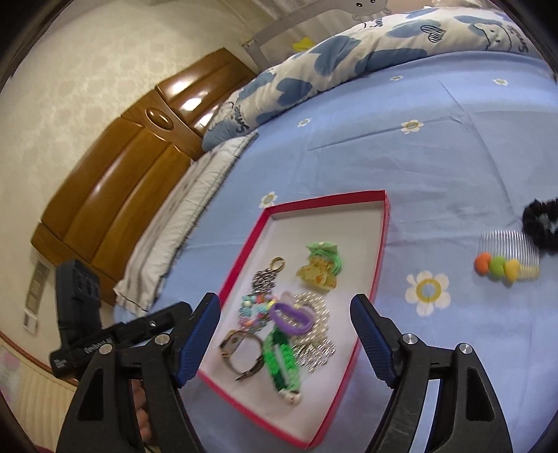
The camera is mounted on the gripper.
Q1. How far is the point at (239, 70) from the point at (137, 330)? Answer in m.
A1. roughly 1.750 meters

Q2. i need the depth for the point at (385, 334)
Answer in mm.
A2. About 77 millimeters from the camera.

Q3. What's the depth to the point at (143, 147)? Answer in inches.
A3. 32.5 inches, roughly.

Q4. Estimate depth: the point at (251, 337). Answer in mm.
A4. About 255 millimeters.

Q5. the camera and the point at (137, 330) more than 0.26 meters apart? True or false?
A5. false

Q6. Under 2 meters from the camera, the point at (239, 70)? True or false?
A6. true

